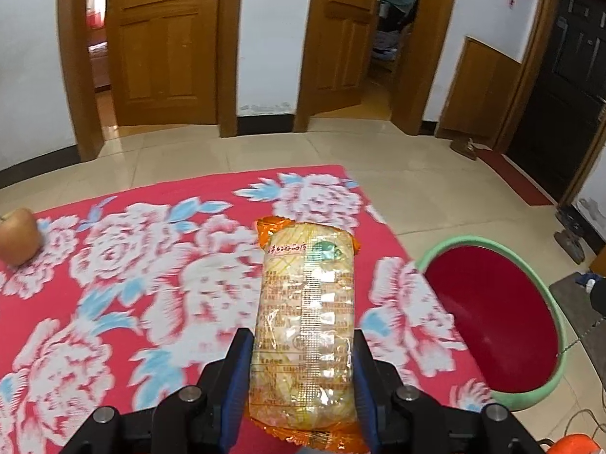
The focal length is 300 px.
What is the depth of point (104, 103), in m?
1.92
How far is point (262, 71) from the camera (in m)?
1.41
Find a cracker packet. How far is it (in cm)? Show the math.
Location: (305, 323)
Edge pixels: (255, 338), (353, 334)
Span in pixels = √((353 - 255)² + (338 - 334)²) = 98 px
Physical span ≈ 3.7 cm
Distance = focal length · physical span / span in pixels = 300 · 3.7 / 98 = 11.3 cm
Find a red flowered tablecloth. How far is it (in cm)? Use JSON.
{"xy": [112, 289], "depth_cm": 24.4}
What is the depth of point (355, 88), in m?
2.17
